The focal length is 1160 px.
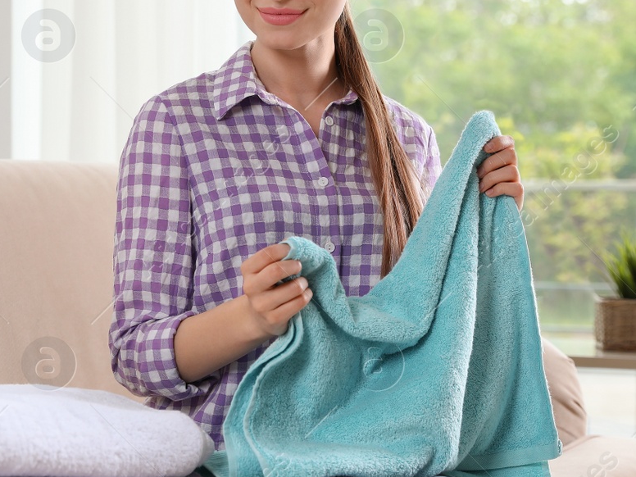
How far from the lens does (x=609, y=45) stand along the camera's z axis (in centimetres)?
485

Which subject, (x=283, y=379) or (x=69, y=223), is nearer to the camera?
(x=283, y=379)

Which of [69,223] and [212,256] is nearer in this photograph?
[212,256]

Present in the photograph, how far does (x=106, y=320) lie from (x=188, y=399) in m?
0.52

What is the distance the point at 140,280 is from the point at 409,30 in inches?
130

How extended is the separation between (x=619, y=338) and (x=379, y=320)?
1376 mm

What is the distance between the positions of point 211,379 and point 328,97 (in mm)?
404

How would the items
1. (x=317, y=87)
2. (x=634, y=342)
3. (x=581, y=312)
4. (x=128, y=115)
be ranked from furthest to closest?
(x=581, y=312), (x=128, y=115), (x=634, y=342), (x=317, y=87)

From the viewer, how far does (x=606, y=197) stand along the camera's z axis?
3.91 metres

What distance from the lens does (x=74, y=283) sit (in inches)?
68.6

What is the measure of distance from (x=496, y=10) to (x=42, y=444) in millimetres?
3709

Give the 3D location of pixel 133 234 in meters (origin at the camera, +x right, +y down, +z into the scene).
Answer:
(-0.21, 0.00, 1.29)

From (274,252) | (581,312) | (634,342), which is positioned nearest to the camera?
(274,252)

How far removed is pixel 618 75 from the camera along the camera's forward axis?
4.97 meters

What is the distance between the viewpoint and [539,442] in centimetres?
129

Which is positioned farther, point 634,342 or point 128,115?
point 128,115

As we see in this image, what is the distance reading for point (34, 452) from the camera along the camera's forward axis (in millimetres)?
1000

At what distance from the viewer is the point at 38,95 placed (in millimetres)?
3015

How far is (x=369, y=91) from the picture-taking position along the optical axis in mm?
1464

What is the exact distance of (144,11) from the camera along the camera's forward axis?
2898 millimetres

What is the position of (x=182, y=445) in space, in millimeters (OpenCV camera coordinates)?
(-133, 202, 1134)

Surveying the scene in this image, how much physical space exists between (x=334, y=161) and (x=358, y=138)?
0.20 ft

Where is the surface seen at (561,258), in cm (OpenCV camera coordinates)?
(79, 6, 388)
